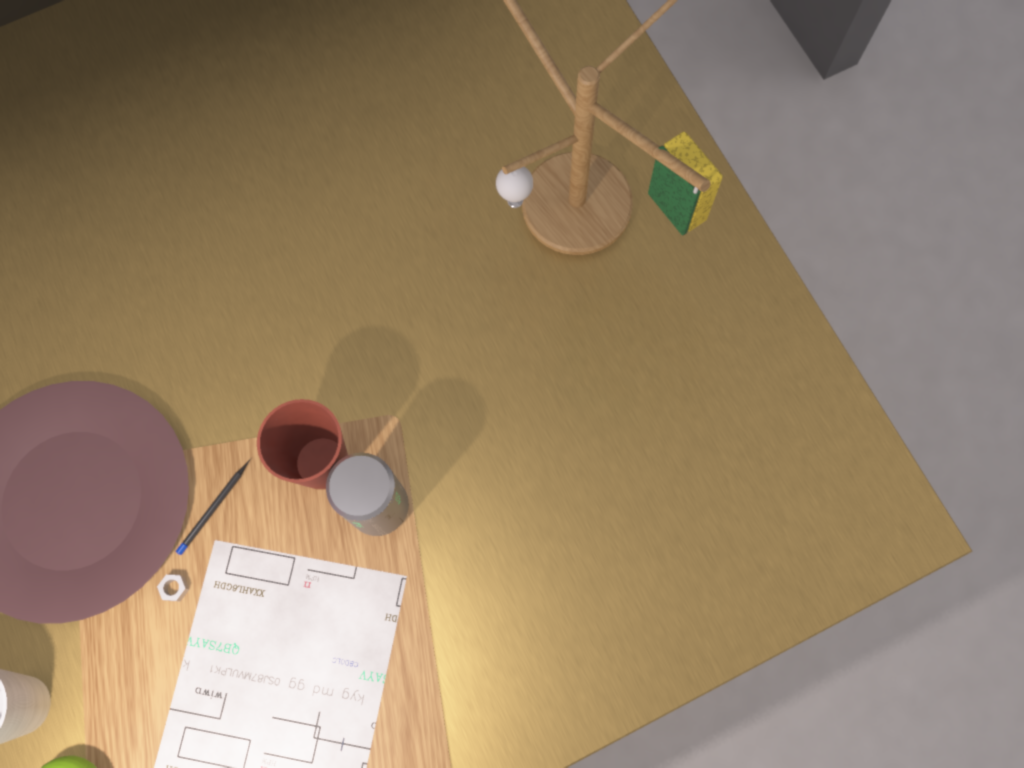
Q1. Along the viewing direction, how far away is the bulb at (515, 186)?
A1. 97.4 cm

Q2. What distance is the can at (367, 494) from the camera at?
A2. 93.9 cm

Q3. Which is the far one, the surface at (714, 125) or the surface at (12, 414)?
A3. the surface at (714, 125)

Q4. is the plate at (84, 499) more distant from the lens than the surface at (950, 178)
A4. nope

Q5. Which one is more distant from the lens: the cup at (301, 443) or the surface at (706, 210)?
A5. the cup at (301, 443)

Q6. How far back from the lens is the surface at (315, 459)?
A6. 107.0 cm

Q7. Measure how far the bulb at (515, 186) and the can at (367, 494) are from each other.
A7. 33.4 cm

